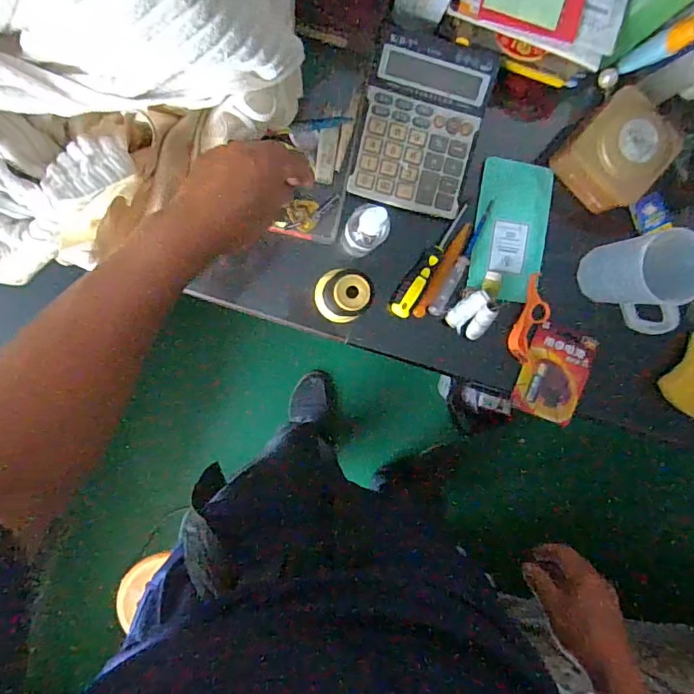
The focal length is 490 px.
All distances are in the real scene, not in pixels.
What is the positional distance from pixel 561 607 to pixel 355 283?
0.40 meters

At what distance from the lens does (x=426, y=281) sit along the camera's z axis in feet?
1.81

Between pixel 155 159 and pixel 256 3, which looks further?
pixel 155 159

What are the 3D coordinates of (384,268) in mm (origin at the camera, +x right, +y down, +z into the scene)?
(44, -92, 571)

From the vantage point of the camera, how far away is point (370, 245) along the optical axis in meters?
0.56

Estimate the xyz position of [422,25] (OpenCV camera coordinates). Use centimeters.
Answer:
(8.0, -33.8, 51.0)

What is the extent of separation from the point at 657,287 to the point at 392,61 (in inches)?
14.74

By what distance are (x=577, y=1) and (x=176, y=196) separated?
44.7 centimetres

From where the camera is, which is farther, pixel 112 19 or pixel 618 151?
pixel 618 151

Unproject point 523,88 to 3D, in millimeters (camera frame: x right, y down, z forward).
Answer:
(204, -298, 556)

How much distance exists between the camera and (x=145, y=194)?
0.45 metres

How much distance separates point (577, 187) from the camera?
0.56 meters

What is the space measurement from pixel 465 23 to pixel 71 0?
0.39 m

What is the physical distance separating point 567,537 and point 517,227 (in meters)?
0.37

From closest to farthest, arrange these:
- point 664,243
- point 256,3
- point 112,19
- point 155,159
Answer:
point 112,19 < point 256,3 < point 155,159 < point 664,243

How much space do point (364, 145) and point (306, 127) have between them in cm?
6.6

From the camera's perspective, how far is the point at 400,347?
59.4 cm

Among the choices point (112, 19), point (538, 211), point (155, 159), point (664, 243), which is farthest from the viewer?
point (538, 211)

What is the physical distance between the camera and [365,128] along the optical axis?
1.759 ft

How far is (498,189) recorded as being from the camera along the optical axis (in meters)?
0.57

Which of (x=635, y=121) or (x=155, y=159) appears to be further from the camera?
(x=635, y=121)

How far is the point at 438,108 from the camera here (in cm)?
53.8

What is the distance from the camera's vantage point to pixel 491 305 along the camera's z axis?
0.54 meters
